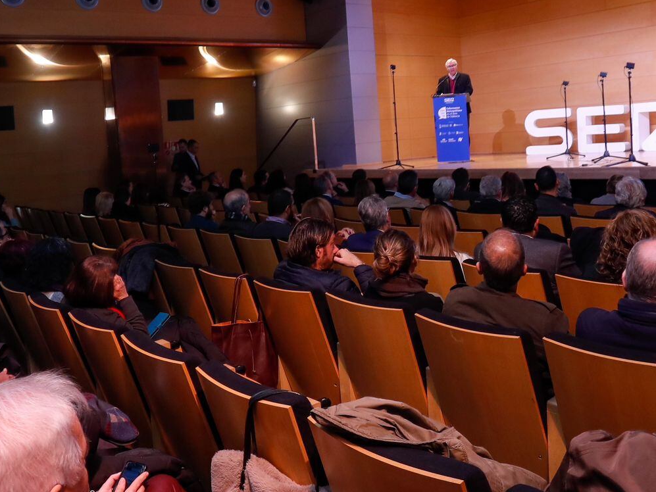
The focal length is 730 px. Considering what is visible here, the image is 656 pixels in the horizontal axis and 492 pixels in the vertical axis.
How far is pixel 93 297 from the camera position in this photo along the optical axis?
3200 millimetres

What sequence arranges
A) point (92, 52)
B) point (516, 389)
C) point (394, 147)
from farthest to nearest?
point (394, 147), point (92, 52), point (516, 389)

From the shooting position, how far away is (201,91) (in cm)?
1403

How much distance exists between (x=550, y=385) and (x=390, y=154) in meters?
11.0

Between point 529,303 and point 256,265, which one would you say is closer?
point 529,303

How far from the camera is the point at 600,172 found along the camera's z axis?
8.87 meters

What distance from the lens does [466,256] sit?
4.51 m

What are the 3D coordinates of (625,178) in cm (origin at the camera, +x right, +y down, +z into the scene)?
(205, -47, 511)

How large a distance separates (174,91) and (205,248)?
8704 millimetres

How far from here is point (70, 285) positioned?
322cm

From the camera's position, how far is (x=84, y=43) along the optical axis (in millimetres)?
10611

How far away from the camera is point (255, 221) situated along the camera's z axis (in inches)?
270

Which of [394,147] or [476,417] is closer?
[476,417]

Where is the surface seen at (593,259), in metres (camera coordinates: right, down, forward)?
(1.53, 0.07, 4.29)

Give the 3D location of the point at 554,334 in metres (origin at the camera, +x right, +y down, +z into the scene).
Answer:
(0.68, 0.26, 2.25)

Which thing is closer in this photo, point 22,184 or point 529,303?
point 529,303

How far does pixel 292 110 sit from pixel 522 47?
458 cm

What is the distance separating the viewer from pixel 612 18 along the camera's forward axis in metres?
12.6

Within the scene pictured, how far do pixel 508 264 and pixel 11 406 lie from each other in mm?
2079

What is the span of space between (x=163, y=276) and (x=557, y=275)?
7.62 feet

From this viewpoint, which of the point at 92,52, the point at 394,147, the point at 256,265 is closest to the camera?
the point at 256,265

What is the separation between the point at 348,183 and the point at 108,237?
207 inches

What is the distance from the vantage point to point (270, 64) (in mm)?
13716
